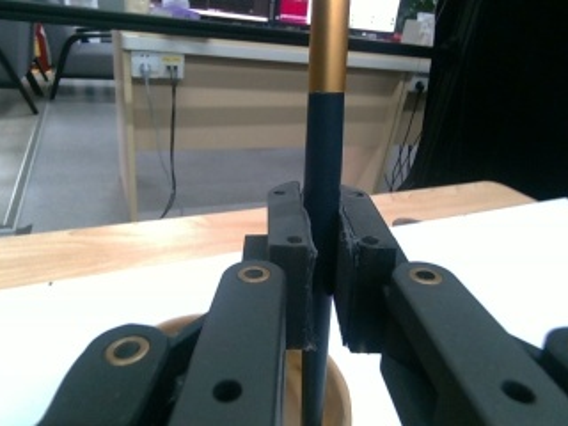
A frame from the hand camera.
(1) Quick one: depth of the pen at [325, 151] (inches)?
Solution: Around 3.6 inches
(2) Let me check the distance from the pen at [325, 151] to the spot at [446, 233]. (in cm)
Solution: Around 33.3 centimetres
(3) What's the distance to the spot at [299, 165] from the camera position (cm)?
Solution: Around 235.1 centimetres
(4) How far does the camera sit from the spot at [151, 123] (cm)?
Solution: Around 137.8 centimetres
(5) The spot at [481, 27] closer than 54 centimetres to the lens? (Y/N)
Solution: N
